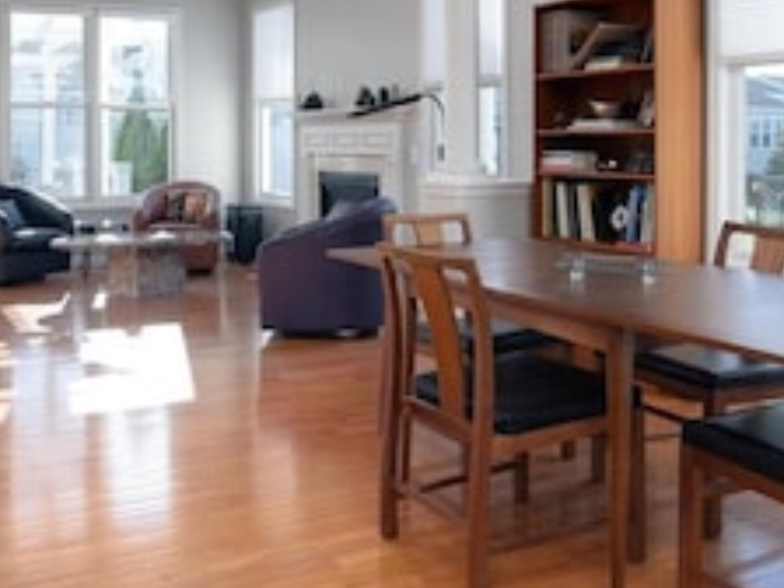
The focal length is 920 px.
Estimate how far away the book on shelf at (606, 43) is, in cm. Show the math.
Endpoints: (575, 51), (648, 51)
Actual size ≈ 35.8 cm
Apparent size = 648 - 575 = 73 px
Depth = focal length * actual size / apparent size = 920 * 35.8 / 73 = 451.2 cm
